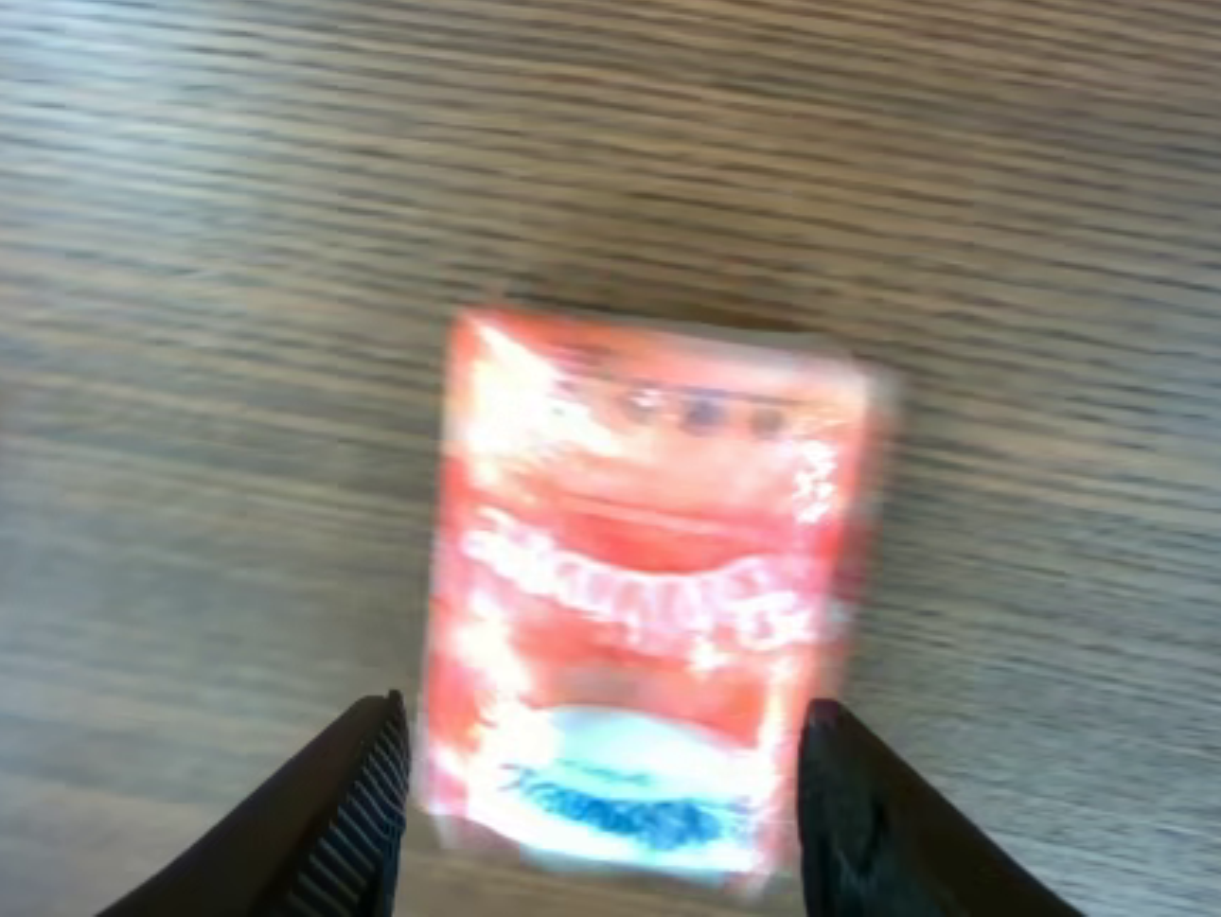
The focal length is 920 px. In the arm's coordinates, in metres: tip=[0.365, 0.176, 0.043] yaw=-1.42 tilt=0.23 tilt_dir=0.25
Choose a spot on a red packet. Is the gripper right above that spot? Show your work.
Red packet: at (640, 591)
Going straight down, the gripper lands at: (604, 665)
Gap right in the picture ~ 0.003 m
Gap up in the picture ~ 0.010 m
Picture right, in the arm's axes = (cos(yaw), sin(yaw)) = (cos(-1.42), sin(-1.42)) = (0.150, -0.989)
Picture up, in the arm's axes = (-sin(yaw), cos(yaw)) = (0.989, 0.150)
Move = gap right * picture right + gap up * picture up = 0.003 * (0.150, -0.989) + 0.010 * (0.989, 0.150) = (0.010, -0.001) m
Target = tip + move = (0.365, 0.176) + (0.010, -0.001) = (0.375, 0.175) m
Distance to move = sqrt(0.010**2 + (-0.001)**2) = 0.010 m
Lined up (within 0.02 m)? 0.010 < 0.02, so yes
